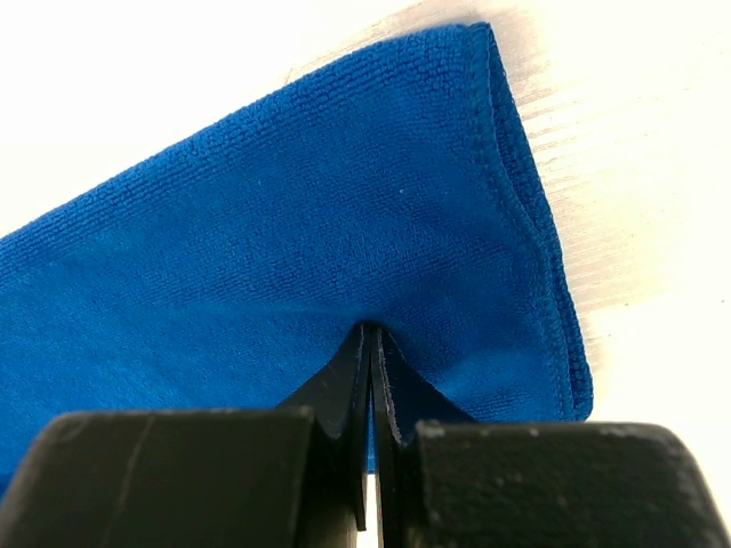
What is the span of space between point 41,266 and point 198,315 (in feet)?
0.163

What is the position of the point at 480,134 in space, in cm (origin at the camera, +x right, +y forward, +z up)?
(2.3, 9.8, 3.2)

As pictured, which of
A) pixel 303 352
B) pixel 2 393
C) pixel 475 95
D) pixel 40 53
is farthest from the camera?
pixel 2 393

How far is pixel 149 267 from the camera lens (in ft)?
0.443

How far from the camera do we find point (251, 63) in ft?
0.358

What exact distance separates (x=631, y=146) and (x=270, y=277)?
0.331ft

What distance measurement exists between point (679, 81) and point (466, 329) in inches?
3.17

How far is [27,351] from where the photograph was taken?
17.0 centimetres

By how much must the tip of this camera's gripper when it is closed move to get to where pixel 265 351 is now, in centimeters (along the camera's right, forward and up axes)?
(-3.6, 0.4, -0.6)

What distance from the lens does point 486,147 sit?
10.0 centimetres

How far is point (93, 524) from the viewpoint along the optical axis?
0.029 meters

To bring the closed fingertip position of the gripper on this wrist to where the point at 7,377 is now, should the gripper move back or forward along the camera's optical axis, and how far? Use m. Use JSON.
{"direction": "forward", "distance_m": 0.032}

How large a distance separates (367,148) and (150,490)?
0.296 ft

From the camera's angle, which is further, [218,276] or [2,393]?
[2,393]

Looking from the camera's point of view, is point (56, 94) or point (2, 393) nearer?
point (56, 94)

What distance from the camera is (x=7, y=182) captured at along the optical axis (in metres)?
0.137

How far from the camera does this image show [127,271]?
13.7 centimetres

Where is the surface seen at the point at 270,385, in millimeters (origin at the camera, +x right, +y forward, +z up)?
(-38, 162, -38)

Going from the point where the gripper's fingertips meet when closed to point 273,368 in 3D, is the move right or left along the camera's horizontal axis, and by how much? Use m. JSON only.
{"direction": "left", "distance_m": 0.034}

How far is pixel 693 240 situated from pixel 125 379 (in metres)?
0.197

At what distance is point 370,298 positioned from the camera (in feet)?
0.432

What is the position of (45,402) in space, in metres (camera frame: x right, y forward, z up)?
(-0.141, 0.189, -0.052)

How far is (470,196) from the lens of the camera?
0.358 ft

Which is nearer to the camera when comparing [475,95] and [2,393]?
[475,95]

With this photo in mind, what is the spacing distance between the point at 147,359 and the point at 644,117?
17.2 cm

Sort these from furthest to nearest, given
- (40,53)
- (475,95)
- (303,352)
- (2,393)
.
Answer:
1. (2,393)
2. (303,352)
3. (40,53)
4. (475,95)

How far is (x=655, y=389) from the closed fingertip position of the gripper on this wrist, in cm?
9.8
